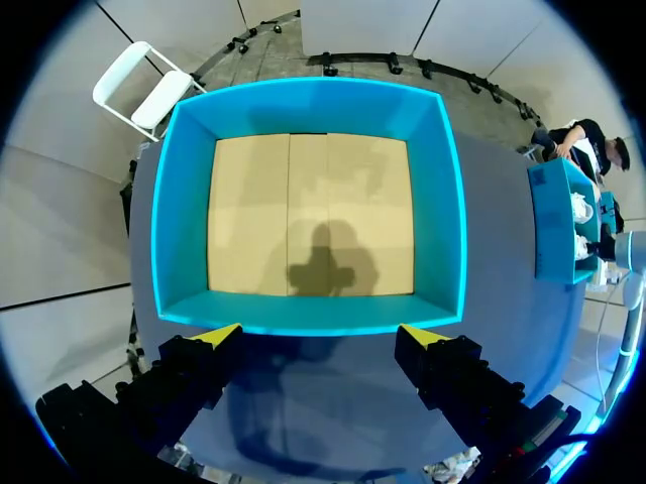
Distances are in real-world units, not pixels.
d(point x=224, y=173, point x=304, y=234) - 18.1 cm.
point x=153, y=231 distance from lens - 20.2 cm.
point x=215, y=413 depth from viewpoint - 34.0 cm.
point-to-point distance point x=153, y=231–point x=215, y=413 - 43.6 cm.
